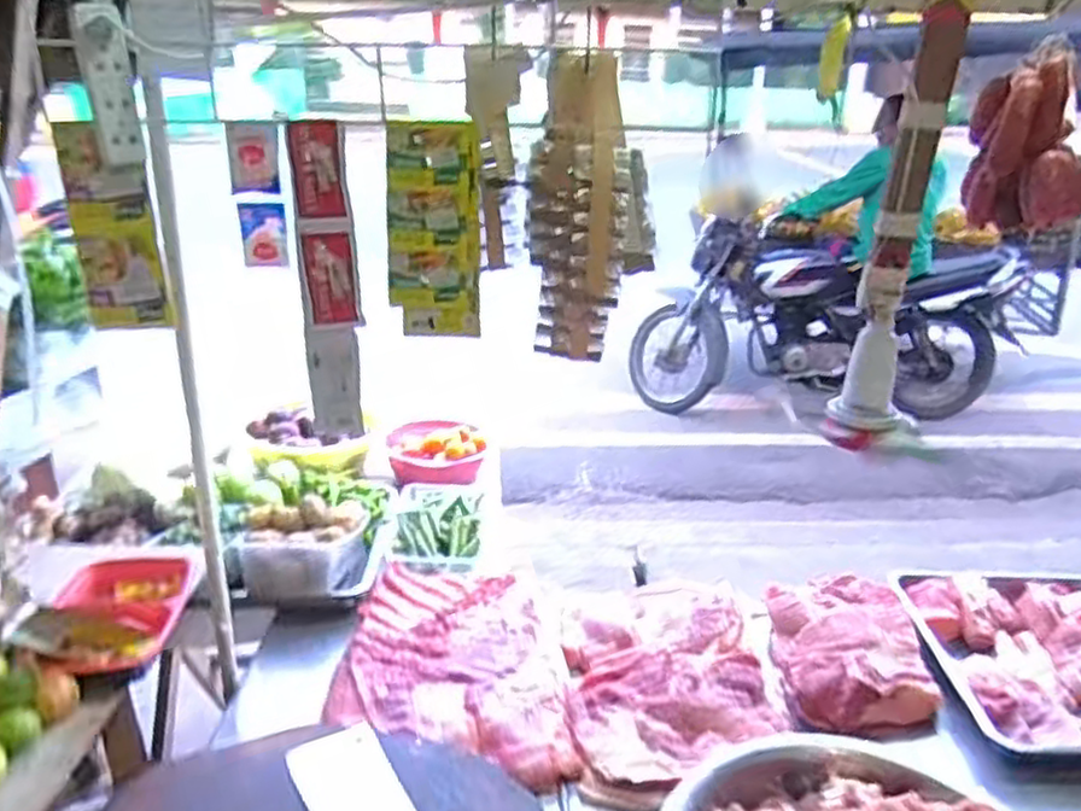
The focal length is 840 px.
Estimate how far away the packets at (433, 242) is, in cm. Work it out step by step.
Edges: (433, 121), (433, 335)
Physical size ≈ 23.0 cm
Apparent size = 335 - 121 = 214 px
Distance from the camera = focal length · physical size / apparent size = 840 · 23.0 / 214 = 90.3 cm
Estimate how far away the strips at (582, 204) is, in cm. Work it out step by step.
Edges: (590, 50), (590, 361)
Physical size ≈ 34.3 cm
Apparent size = 361 - 50 = 311 px
Distance from the camera = focal length · physical size / apparent size = 840 · 34.3 / 311 = 92.6 cm
